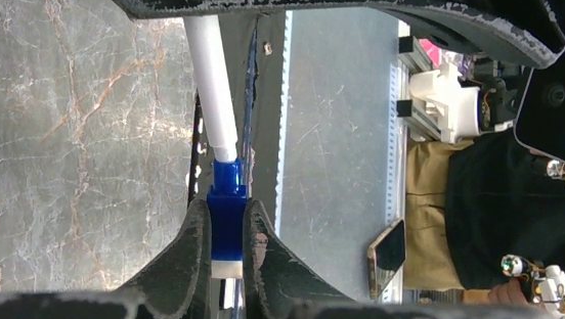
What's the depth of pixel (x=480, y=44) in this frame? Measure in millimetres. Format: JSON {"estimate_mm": 140}
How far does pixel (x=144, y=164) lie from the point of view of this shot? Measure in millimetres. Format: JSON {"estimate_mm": 276}
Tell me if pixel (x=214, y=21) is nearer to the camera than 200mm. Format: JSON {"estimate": true}
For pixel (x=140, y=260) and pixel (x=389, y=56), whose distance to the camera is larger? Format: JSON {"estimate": "pixel (x=389, y=56)"}
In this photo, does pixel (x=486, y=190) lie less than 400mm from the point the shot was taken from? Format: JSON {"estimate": false}
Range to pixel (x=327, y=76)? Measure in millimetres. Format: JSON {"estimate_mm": 522}
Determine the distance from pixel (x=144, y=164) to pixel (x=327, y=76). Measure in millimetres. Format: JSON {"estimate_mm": 299}
